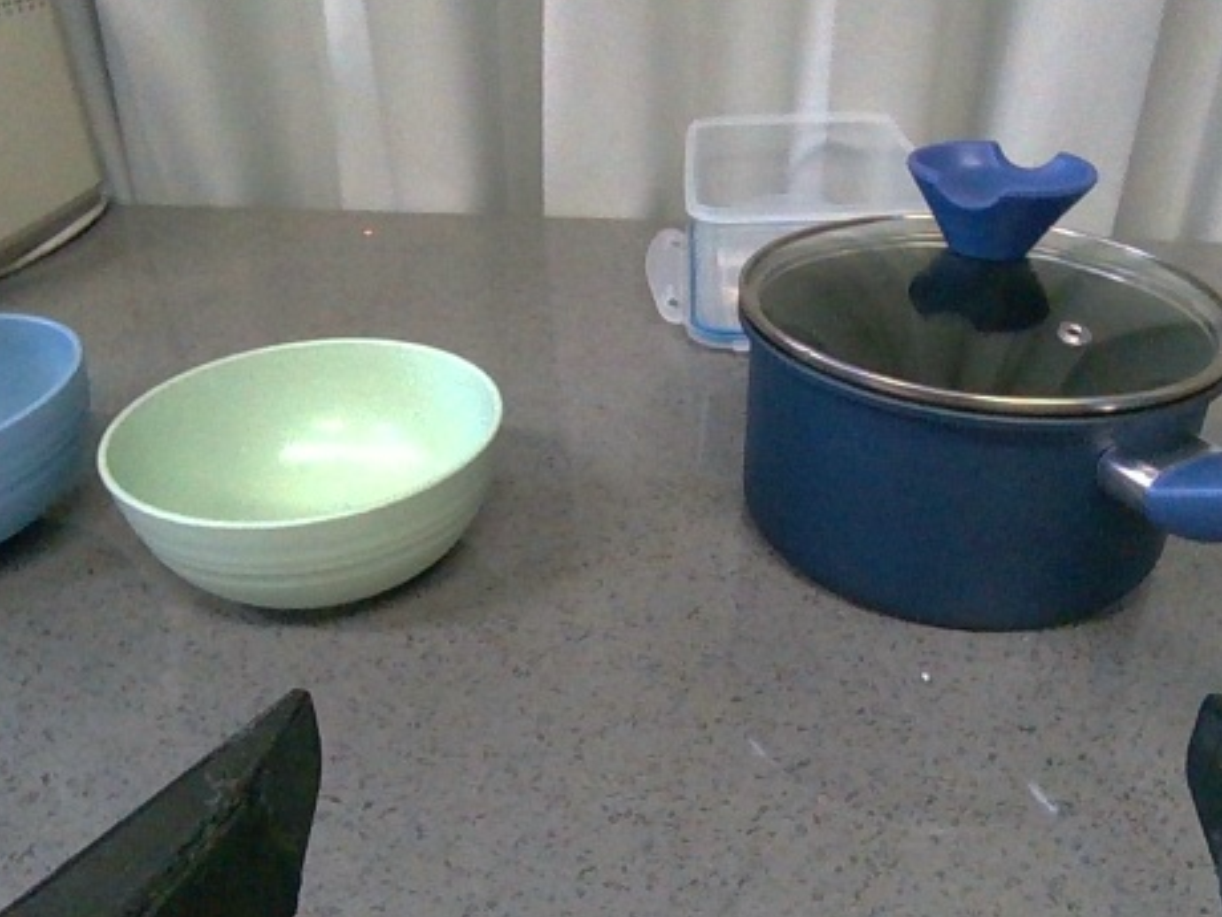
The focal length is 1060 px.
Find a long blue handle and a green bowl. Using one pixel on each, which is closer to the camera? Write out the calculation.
Long blue handle: at (1220, 495), depth ≈ 27.8 cm
Green bowl: at (301, 471), depth ≈ 41.6 cm
Comparison: 27.8 < 41.6
Closer: long blue handle
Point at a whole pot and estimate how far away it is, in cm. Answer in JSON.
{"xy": [968, 458], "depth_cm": 31.3}
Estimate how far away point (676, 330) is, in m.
0.57
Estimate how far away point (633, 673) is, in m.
0.33
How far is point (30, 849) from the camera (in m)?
0.28
